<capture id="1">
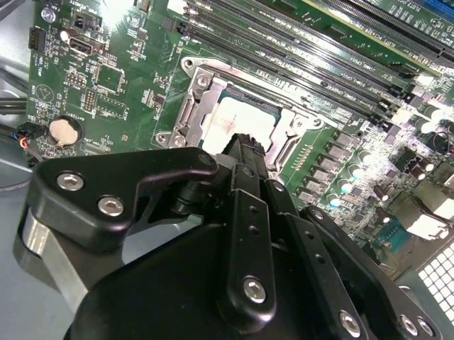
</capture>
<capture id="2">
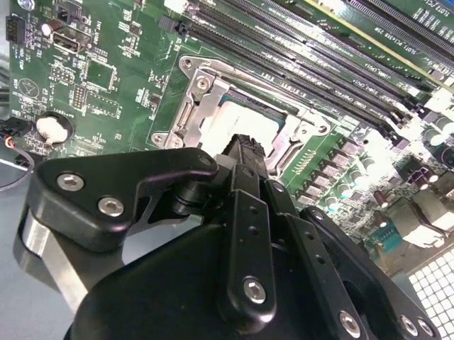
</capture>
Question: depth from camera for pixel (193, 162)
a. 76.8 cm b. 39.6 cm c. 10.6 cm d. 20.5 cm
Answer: c. 10.6 cm

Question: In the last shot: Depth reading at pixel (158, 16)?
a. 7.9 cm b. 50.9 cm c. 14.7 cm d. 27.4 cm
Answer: c. 14.7 cm

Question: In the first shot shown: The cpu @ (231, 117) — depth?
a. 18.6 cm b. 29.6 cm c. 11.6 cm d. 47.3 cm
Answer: a. 18.6 cm

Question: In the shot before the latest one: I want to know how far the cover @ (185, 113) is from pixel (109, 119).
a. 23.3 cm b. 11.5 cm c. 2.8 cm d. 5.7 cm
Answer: d. 5.7 cm

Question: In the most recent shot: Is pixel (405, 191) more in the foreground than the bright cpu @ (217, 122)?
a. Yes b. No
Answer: b. No

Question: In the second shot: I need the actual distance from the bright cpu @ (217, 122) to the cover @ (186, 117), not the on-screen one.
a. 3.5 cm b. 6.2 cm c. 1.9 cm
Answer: c. 1.9 cm

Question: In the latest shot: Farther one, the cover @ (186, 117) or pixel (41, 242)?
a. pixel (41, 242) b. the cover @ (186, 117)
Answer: b. the cover @ (186, 117)

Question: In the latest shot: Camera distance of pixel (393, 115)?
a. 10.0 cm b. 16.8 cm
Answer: b. 16.8 cm

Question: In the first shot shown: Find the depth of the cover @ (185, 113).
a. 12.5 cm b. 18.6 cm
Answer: b. 18.6 cm

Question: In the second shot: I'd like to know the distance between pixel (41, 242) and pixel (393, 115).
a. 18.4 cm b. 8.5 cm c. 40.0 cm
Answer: a. 18.4 cm

